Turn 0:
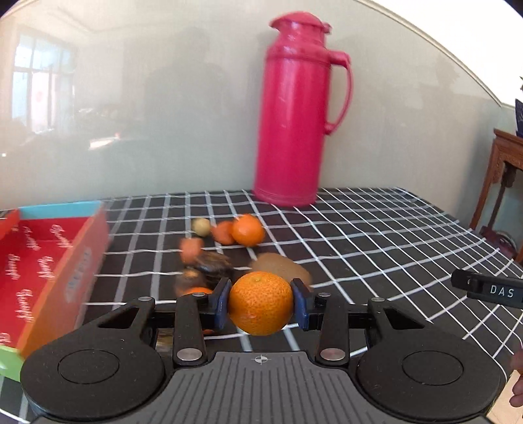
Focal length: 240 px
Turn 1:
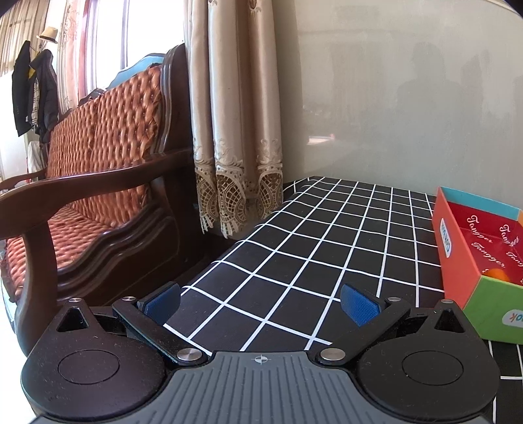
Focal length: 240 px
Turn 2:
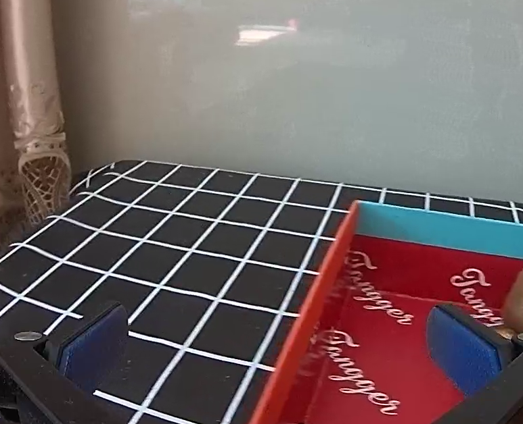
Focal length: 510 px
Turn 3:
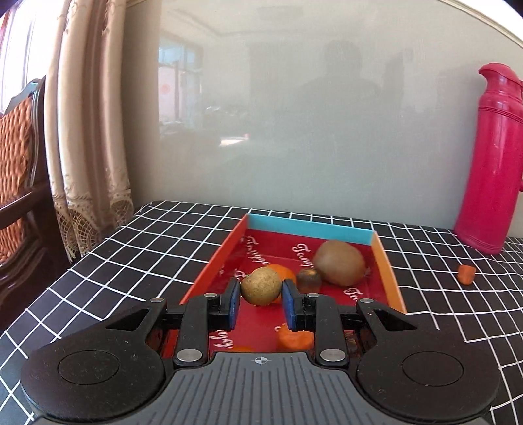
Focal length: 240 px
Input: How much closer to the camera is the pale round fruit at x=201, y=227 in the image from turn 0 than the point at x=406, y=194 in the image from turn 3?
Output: 0.131 meters
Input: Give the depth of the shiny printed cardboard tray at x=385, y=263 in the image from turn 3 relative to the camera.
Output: 0.229 meters
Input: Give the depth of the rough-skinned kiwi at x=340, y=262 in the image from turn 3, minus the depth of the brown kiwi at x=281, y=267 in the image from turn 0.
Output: 0.042 meters
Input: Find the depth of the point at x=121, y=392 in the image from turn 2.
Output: 0.230 meters
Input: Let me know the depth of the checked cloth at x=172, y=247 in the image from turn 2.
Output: 0.358 meters
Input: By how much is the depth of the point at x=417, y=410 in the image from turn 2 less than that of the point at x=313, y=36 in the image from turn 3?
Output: 0.150 meters
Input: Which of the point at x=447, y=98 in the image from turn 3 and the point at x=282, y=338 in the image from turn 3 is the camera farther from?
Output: The point at x=447, y=98 in the image from turn 3
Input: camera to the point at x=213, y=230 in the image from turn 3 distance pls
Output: 0.399 meters
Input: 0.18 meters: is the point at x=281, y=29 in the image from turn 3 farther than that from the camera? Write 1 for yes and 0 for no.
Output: 1
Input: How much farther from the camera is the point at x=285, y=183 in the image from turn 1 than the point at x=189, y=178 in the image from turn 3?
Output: 0.086 meters
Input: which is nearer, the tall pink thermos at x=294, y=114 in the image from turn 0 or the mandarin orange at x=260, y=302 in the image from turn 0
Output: The mandarin orange
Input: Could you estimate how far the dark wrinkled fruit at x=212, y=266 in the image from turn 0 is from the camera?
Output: 0.239 meters
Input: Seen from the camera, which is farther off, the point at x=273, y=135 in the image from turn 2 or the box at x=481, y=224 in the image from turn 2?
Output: The point at x=273, y=135 in the image from turn 2
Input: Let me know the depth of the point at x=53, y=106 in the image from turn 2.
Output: 0.511 meters
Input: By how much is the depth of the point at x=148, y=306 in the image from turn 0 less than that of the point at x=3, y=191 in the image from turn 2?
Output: 0.447 meters
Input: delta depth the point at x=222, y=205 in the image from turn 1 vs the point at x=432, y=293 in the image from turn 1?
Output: 0.382 meters
